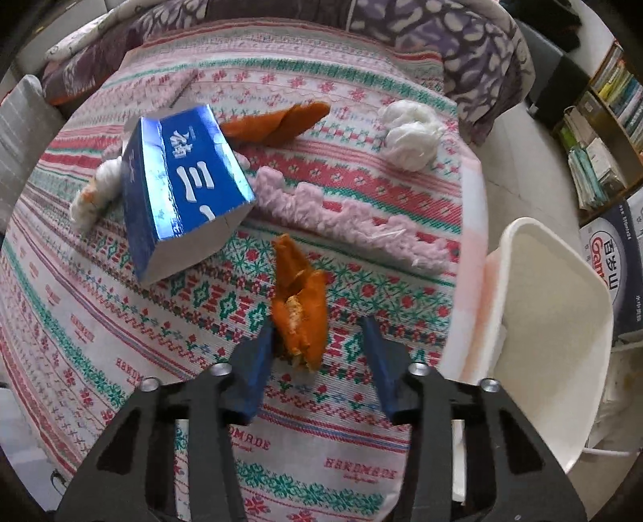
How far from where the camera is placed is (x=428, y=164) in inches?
6.25

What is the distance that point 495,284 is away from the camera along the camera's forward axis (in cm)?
13.7

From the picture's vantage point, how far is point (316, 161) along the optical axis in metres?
0.157

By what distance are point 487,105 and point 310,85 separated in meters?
0.301

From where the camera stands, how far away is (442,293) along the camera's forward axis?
5.10 inches

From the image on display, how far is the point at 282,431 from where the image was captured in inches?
4.23

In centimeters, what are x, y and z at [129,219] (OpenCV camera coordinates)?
(-11.3, -2.5, 11.2)

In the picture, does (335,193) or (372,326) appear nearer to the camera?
(372,326)

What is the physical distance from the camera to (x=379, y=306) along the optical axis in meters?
0.127

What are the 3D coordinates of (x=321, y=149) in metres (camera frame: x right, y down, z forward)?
(0.000, -0.078, 0.159)

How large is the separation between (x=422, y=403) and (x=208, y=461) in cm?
6.1

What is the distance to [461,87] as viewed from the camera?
24.8 cm

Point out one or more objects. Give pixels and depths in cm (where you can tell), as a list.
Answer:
- orange peel (302, 306): 11.1 cm
- stained tissue wad (96, 193)
- white plastic bin (555, 321)
- pink fuzzy strip (342, 217): 12.7 cm
- white tissue wad (409, 136): 12.8 cm
- larger open blue carton (184, 188): 11.0 cm

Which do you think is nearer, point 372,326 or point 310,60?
point 372,326

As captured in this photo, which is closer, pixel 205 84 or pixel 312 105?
pixel 312 105

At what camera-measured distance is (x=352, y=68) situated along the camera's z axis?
0.604 feet

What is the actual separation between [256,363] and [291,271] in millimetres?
47

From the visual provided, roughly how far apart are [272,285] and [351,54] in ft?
0.912
